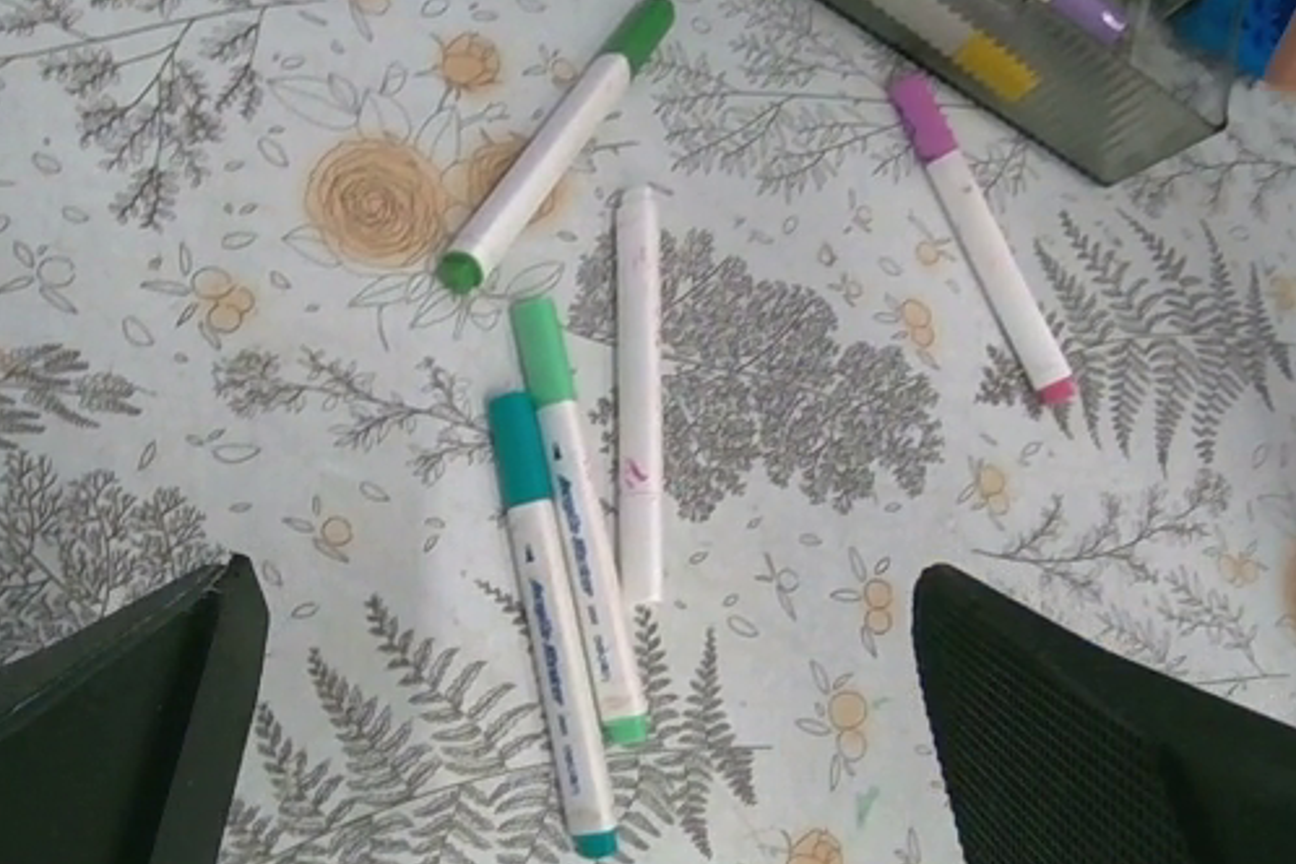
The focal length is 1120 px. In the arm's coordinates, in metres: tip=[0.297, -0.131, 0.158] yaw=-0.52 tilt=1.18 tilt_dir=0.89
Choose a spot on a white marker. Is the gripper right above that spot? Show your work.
White marker: pixel (636, 214)
Spot straight below the gripper: (372, 658)
Gap right in the image ≈ 0.067 m
Gap up in the image ≈ 0.131 m
Image right, in the arm's axes = (cos(yaw), sin(yaw)) = (cos(-0.52), sin(-0.52)) = (0.868, -0.497)
Image up, in the arm's axes = (-sin(yaw), cos(yaw)) = (0.497, 0.868)
Move = gap right · image right + gap up · image up = 0.067 · (0.868, -0.497) + 0.131 · (0.497, 0.868) = (0.123, 0.080) m
Target = tip + move = (0.297, -0.131) + (0.123, 0.080) = (0.420, -0.051) m
Distance to move = √(0.123² + 0.080²) = 0.147 m
Lined up (within 0.02 m)? 0.147 ≥ 0.02, so no
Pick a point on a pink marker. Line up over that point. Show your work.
Pink marker: pixel (940, 157)
Spot straight below the gripper: (372, 658)
Gap right in the image ≈ 0.181 m
Gap up in the image ≈ 0.174 m
Image right, in the arm's axes = (cos(yaw), sin(yaw)) = (cos(-0.52), sin(-0.52)) = (0.868, -0.497)
Image up, in the arm's axes = (-sin(yaw), cos(yaw)) = (0.497, 0.868)
Move = gap right · image right + gap up · image up = 0.181 · (0.868, -0.497) + 0.174 · (0.497, 0.868) = (0.244, 0.061) m
Target = tip + move = (0.297, -0.131) + (0.244, 0.061) = (0.541, -0.070) m
Distance to move = √(0.244² + 0.061²) = 0.252 m
Lined up before the move (within 0.02 m)? 0.252 ≥ 0.02, so no
